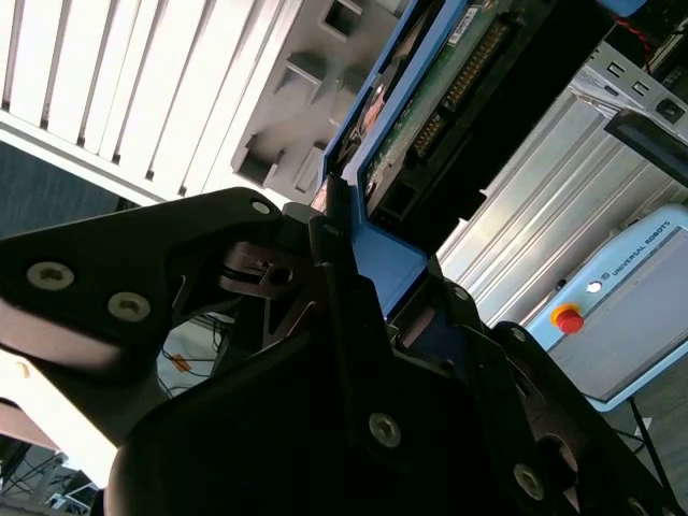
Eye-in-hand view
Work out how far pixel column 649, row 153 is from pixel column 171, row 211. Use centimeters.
36.3 cm.

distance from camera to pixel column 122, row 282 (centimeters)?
7.2 cm.

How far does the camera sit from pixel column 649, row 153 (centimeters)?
32.2 cm.

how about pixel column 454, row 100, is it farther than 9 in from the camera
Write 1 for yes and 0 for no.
0

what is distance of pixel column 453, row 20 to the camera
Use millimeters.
134 mm.

